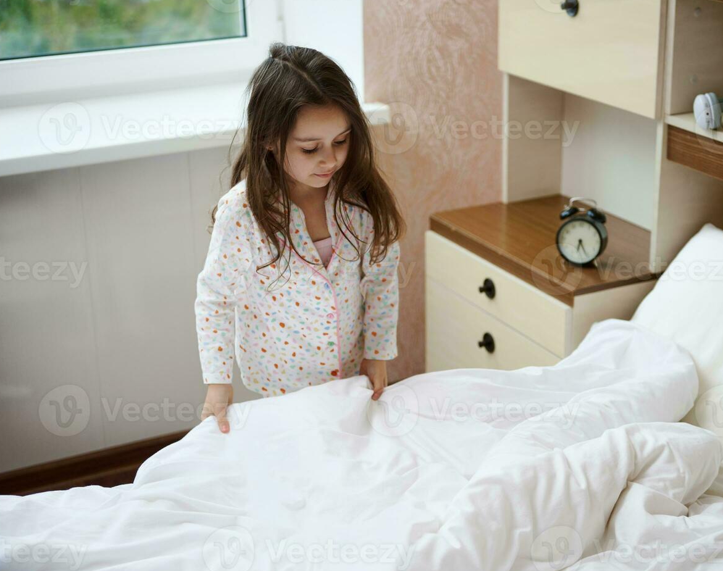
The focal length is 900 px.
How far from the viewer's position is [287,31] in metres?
2.45

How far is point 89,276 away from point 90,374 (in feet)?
0.82

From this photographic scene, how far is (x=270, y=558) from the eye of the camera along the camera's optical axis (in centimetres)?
117

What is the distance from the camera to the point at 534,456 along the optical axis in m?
1.24

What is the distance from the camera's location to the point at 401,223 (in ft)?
5.33

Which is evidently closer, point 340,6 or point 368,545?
point 368,545

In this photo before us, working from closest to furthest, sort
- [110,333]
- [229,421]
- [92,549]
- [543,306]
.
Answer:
[92,549]
[229,421]
[543,306]
[110,333]

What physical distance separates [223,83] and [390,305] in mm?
1076

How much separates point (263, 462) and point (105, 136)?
3.40 feet

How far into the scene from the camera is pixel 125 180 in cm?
213

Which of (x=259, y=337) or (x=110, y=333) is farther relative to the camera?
(x=110, y=333)

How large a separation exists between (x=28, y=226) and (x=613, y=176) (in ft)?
4.53

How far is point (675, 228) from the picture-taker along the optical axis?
1.80 m

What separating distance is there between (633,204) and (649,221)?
7 cm

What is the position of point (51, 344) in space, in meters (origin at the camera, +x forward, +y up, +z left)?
(2.15, -0.14, 0.74)

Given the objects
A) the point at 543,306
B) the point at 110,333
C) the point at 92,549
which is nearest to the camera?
the point at 92,549

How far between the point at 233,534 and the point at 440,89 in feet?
4.81

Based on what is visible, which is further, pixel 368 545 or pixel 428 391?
pixel 428 391

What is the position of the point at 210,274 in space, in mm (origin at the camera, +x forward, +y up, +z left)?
(1565, 19, 263)

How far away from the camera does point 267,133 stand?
148cm

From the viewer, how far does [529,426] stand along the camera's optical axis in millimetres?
1361

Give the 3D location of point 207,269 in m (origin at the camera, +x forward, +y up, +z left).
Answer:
(1.57, 0.03, 0.27)

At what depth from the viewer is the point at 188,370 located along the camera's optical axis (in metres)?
2.31
